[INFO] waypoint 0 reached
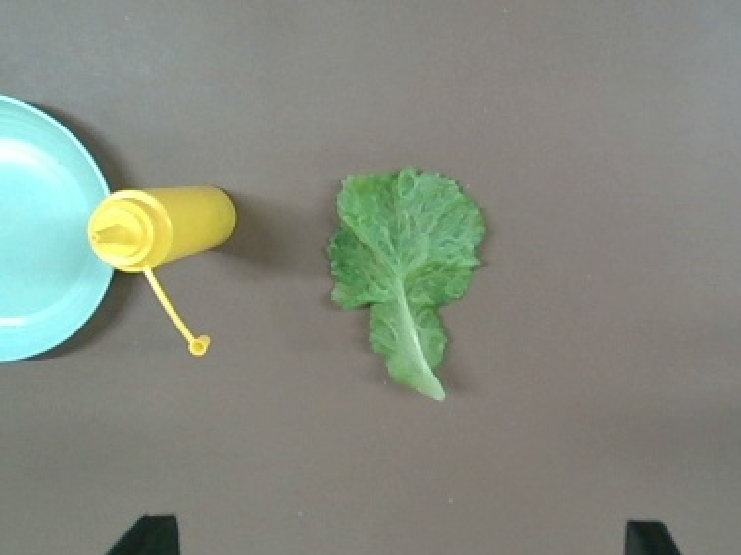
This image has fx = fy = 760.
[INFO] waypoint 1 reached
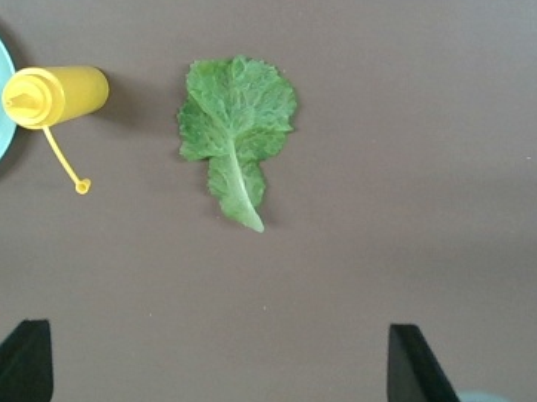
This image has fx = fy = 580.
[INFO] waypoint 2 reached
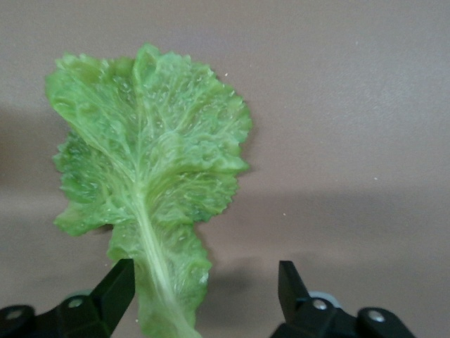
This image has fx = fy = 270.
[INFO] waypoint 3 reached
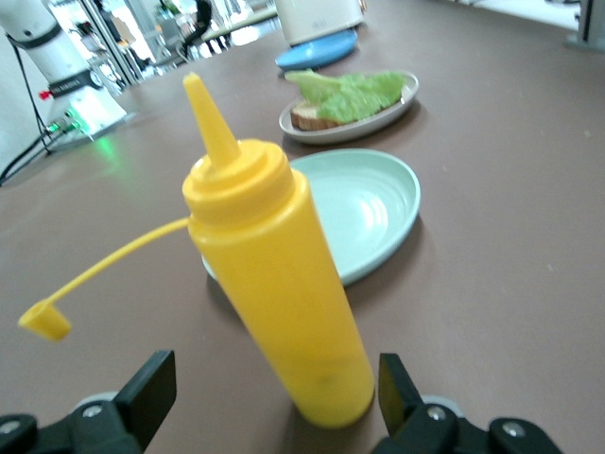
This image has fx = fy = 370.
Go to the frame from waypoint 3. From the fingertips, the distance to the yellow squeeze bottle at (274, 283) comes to 54 mm.
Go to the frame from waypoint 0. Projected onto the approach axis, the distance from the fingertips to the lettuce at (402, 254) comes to 400 mm.
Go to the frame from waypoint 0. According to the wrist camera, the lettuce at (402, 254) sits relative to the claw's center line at 20 mm up.
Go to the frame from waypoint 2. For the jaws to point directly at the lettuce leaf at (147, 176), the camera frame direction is up.
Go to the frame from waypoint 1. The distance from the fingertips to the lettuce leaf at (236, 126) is 402 mm.
